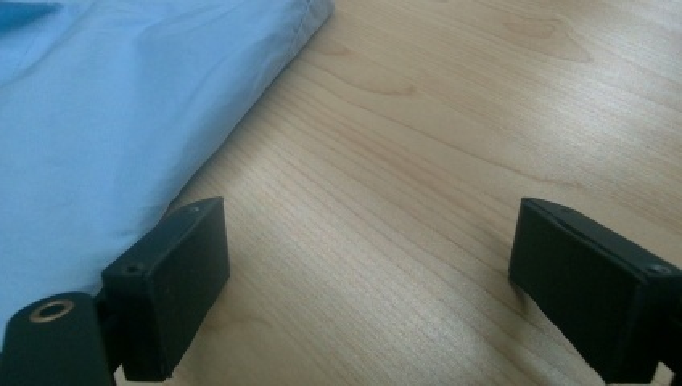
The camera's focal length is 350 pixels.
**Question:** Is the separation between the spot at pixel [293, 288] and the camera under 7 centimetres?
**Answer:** No.

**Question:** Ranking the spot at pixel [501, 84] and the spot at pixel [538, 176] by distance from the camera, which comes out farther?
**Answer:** spot at pixel [501, 84]

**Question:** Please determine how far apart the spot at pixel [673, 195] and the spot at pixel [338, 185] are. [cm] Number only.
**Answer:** 10.9

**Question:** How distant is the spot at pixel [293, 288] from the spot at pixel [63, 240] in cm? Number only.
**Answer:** 6.1

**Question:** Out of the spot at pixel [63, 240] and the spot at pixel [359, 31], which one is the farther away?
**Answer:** spot at pixel [359, 31]

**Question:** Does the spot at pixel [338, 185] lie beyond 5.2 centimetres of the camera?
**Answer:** Yes.

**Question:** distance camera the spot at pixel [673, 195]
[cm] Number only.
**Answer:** 11.3

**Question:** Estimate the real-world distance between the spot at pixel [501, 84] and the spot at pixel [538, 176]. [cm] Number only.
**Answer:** 4.2

